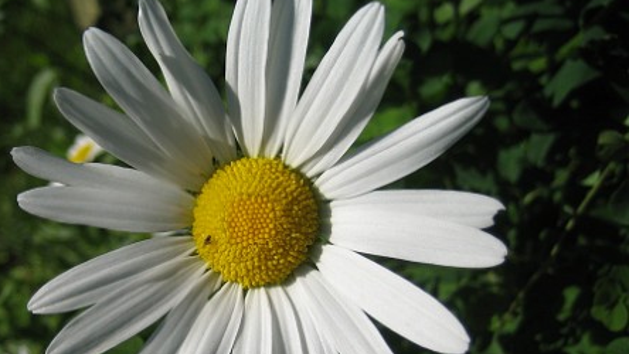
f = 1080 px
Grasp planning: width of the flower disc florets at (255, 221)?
1.5 cm
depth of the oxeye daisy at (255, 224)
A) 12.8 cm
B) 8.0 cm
A)
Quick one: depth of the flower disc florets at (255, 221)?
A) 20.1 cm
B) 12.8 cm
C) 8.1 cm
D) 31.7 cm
B)
